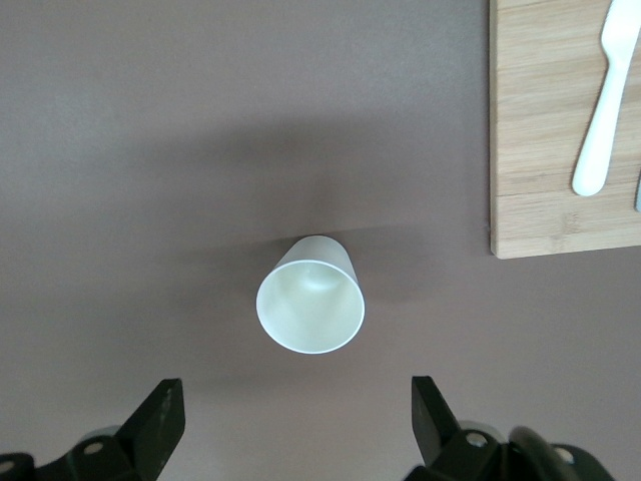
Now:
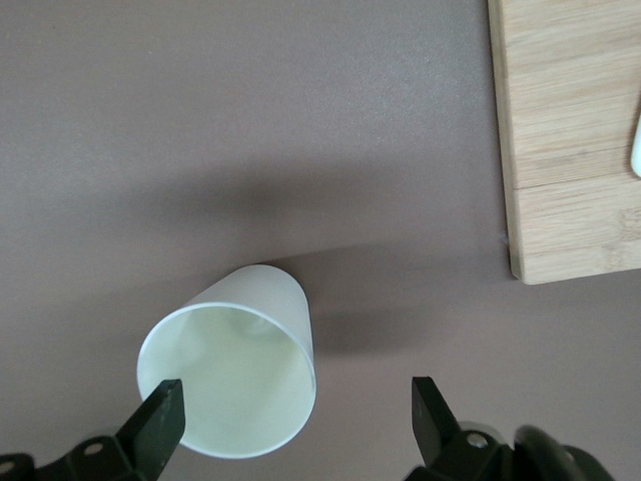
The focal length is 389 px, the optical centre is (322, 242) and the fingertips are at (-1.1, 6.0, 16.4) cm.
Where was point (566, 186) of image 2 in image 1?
[530, 196]
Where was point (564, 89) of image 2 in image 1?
[533, 133]
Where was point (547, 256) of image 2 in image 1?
[514, 240]
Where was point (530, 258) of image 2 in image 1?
[503, 241]
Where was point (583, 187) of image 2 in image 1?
[541, 197]
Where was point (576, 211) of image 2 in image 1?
[535, 213]
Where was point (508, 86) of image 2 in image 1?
[497, 128]
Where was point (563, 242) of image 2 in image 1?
[525, 232]
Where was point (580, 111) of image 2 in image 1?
[542, 148]
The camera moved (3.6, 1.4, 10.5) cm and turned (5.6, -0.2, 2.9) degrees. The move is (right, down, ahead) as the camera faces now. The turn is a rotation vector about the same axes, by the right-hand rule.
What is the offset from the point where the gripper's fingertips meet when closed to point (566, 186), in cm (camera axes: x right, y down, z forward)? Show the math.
In image 1: (530, 196)
Lens distortion: small
Corrected for the turn = (530, 196) rotated by (-5.6, 0.2, -2.9) degrees = (528, 224)
Shift in x = 528 - 566 = -38 px
Pixels from centre = 528 - 322 = 206 px
Depth = (focal length * move right - pixels from centre * move ahead) / shift = (389 * 3.6 - 206 * 10.5) / (-38) = (1400.4 - 2163) / (-38) = -762.6 / (-38) = 20.1 cm
Right of the camera ~ 12.8 cm
Down from the camera ~ -2.9 cm
From the fingertips = (right, down, depth) - fingertips = (12.8, -2.9, 20.1) - (-1.1, 6.0, 16.4) = (13.9, -8.9, 3.7) cm
Is that point where the fingertips would close? no
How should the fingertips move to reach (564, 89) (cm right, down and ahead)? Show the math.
In image 1: (533, 133)
Lens distortion: small
Corrected for the turn = (533, 133) rotated by (-5.6, 0.2, -2.9) degrees = (525, 163)
Shift in y = 163 - 89 = 74 px
Pixels from centre = 163 - 242 = -79 px
Depth = (focal length * move down - pixels from centre * move ahead) / shift = (389 * 1.4 - (-79) * 10.5) / 74 = (544.6 - (-829.5)) / 74 = 1374.1 / 74 = 18.6 cm
Right of the camera ~ 11.7 cm
Down from the camera ~ -7.4 cm
From the fingertips = (right, down, depth) - fingertips = (11.7, -7.4, 18.6) - (-1.1, 6.0, 16.4) = (12.8, -13.4, 2.2) cm
Is that point where the fingertips would close? no
